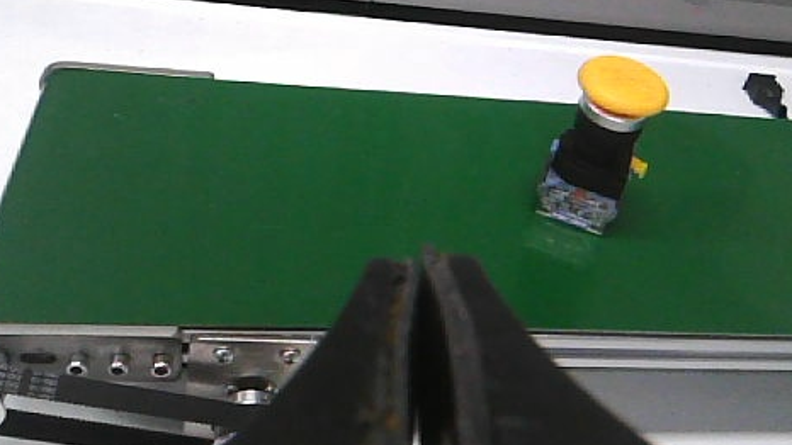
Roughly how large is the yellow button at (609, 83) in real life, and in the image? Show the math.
Real size ≈ 3.8 cm
Edges: (578, 75), (669, 98)
Size in the image = √((669 − 578)² + (98 − 75)²) = 94 px
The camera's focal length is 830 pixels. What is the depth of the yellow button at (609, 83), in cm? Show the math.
Distance = focal length × real size ÷ size in the image = 830 × 3.8 ÷ 94 = 33.6 cm
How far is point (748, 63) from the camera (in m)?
0.66
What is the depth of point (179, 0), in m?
0.59
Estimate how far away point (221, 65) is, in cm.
54.3
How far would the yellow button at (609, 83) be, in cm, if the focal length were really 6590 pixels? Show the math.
Distance = focal length × real size ÷ size in the image = 6590 × 3.8 ÷ 94 = 266.4 cm
